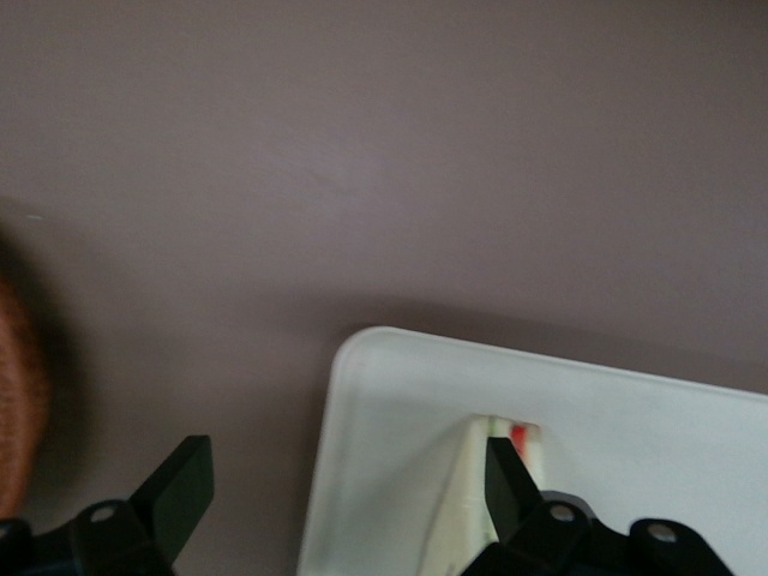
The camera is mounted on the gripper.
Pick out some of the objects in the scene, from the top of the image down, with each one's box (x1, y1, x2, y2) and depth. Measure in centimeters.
brown round object: [0, 281, 50, 518], 26.7 cm
white plastic tray: [299, 328, 768, 576], 33.3 cm

